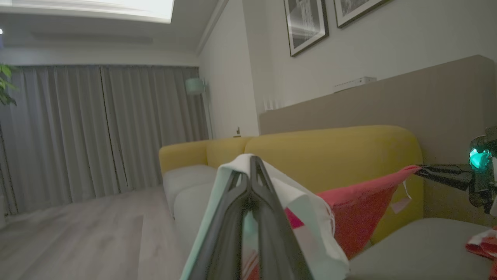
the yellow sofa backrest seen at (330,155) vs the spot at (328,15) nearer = yellow sofa backrest seen at (330,155)
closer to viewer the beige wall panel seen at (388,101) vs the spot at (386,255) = spot at (386,255)
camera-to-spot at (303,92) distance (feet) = 6
